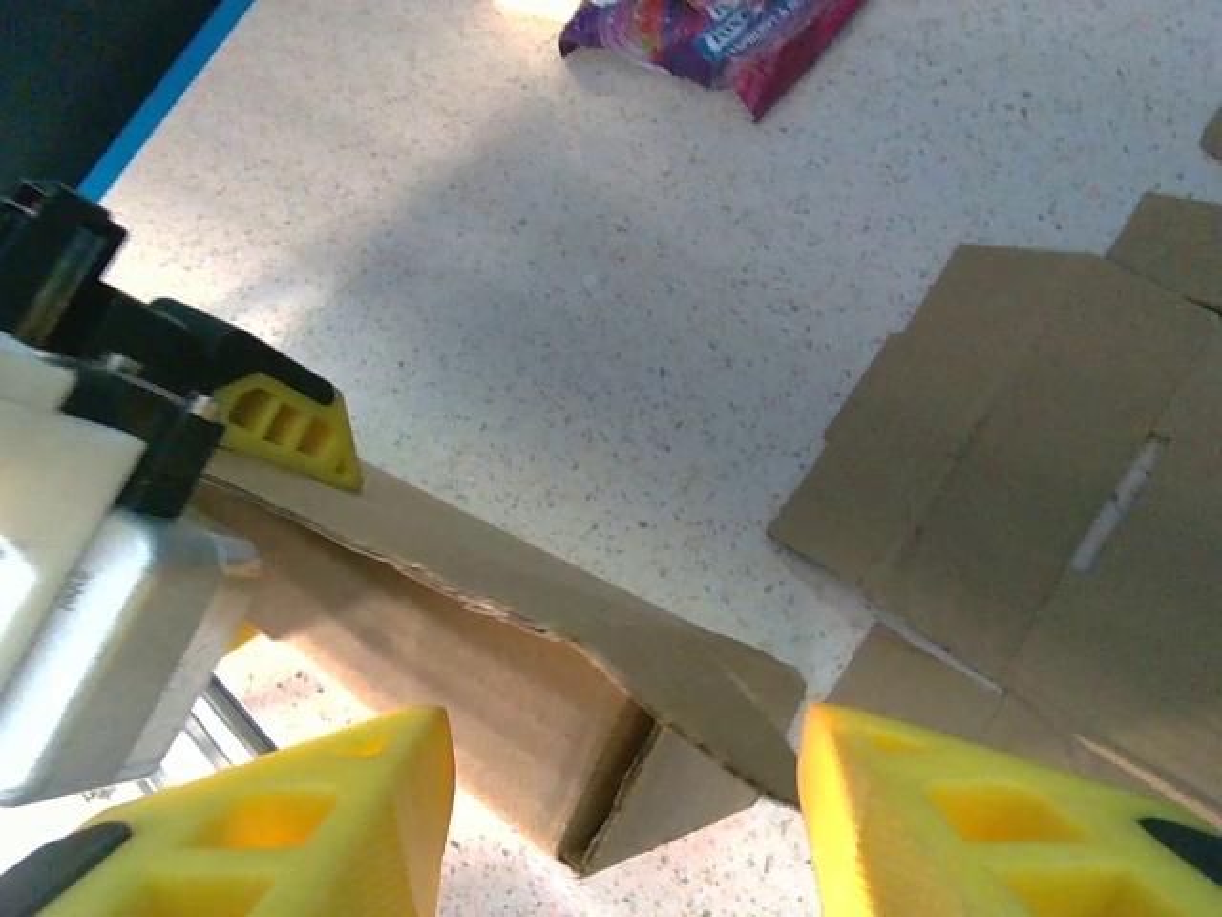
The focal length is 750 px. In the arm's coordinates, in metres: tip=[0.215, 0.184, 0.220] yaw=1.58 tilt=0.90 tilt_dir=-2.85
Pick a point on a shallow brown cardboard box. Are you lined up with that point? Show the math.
Shallow brown cardboard box: pixel (617, 726)
Going straight down, the gripper lands at: (816, 764)
Offset right in the image: about -0.018 m
Offset up in the image: about 0.004 m
Image right, in the arm's axes = (cos(yaw), sin(yaw)) = (cos(1.58), sin(1.58)) = (-0.009, 1.000)
Image up, in the arm's axes = (-sin(yaw), cos(yaw)) = (-1.000, -0.009)
Move = offset right * image right + offset up * image up = -0.018 * (-0.009, 1.000) + 0.004 * (-1.000, -0.009) = (-0.004, -0.018) m
New position = tip + move = (0.215, 0.184) + (-0.004, -0.018) = (0.211, 0.166) m
Distance to move = sqrt((-0.004)^2 + (-0.018)^2) = 0.018 m
Lined up (within 0.02 m)? 0.018 < 0.02, so yes
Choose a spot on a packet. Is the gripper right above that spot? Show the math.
Packet: pixel (753, 48)
Going straight down, the gripper lands at: (816, 764)
Offset right in the image: about 0.010 m, after correcting for the viewing angle (in raw pixels, the point is left of the landing spot)
Offset up in the image: about 0.328 m
Image right, in the arm's axes = (cos(yaw), sin(yaw)) = (cos(1.58), sin(1.58)) = (-0.009, 1.000)
Image up, in the arm's axes = (-sin(yaw), cos(yaw)) = (-1.000, -0.009)
Move = offset right * image right + offset up * image up = 0.010 * (-0.009, 1.000) + 0.328 * (-1.000, -0.009) = (-0.328, 0.007) m
New position = tip + move = (0.215, 0.184) + (-0.328, 0.007) = (-0.113, 0.191) m
Distance to move = sqrt((-0.328)^2 + 0.007^2) = 0.328 m
Lined up (within 0.02 m)? 0.328 >= 0.02, so no
